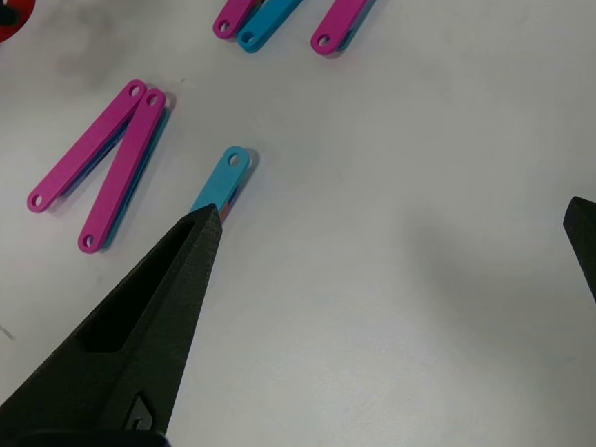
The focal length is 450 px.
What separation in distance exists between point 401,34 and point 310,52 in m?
0.065

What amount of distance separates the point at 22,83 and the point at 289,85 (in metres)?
0.255

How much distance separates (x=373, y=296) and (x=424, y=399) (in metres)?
0.064

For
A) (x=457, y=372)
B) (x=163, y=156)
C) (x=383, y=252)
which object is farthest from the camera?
(x=163, y=156)

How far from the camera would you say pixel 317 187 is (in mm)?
293

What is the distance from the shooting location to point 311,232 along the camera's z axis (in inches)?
11.30

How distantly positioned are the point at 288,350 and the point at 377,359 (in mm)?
55

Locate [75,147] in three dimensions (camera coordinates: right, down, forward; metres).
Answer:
(-0.167, -0.057, 0.366)

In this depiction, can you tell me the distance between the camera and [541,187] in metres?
0.240

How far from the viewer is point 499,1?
276 mm

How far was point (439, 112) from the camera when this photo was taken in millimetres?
274

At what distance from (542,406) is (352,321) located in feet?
0.364

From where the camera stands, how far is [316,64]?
0.317 metres

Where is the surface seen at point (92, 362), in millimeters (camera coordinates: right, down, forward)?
(-34, 23, 80)

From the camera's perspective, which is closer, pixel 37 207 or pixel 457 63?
pixel 457 63

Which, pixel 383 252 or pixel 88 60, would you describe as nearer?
pixel 383 252

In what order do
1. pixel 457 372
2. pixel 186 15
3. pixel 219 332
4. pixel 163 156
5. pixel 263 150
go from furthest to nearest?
pixel 186 15 > pixel 163 156 > pixel 263 150 > pixel 219 332 > pixel 457 372

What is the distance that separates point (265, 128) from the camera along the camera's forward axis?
32.0cm

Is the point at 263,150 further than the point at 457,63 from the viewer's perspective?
Yes

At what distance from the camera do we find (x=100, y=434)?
66 millimetres

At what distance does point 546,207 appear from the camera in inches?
9.31

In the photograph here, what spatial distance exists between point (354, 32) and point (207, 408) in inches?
10.48

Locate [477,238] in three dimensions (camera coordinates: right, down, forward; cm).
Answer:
(10.3, 0.8, 24.7)
